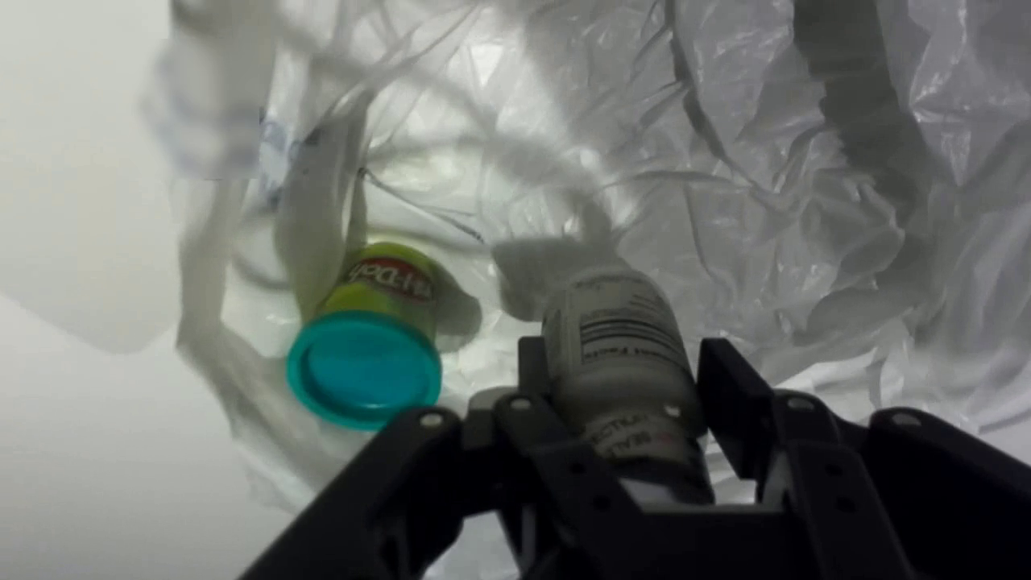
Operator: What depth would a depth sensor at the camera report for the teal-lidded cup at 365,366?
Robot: 185 mm
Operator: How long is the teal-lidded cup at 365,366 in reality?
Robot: 65 mm
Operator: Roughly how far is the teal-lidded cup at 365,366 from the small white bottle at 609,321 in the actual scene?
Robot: 81 mm
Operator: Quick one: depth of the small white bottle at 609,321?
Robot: 150 mm
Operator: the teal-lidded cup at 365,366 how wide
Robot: 45 mm
